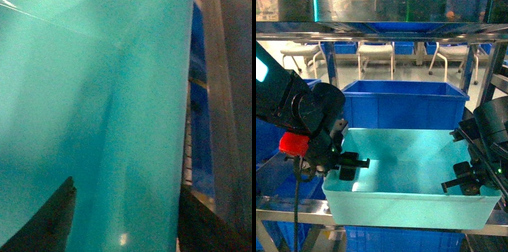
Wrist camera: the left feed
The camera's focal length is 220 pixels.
From the hand's current position, the bin located at (33, 107) is to the left.
Counting only the direction the gripper points, the bin located at (33, 107) is ahead of the jaw tips by 0.07 metres.
